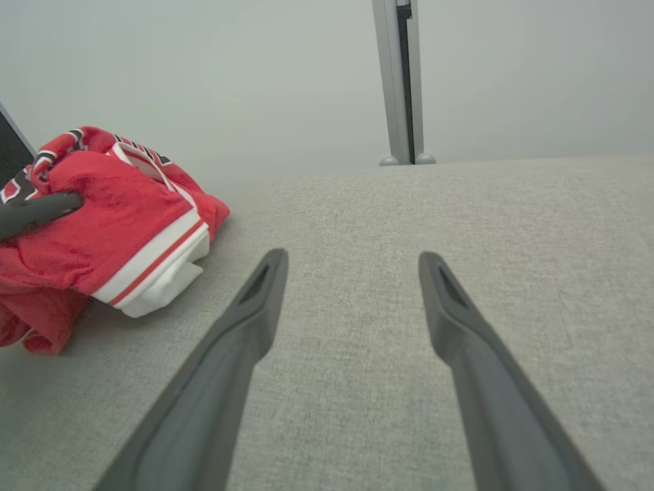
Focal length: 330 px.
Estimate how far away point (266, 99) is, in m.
0.629
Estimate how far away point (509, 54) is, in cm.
50.3
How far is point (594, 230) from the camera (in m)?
0.218
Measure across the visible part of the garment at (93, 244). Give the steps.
Physical size ≈ 15.0 cm
Edges: (43, 352), (141, 145)
Size in the image = √((141 - 43)² + (352 - 145)²) = 229 px
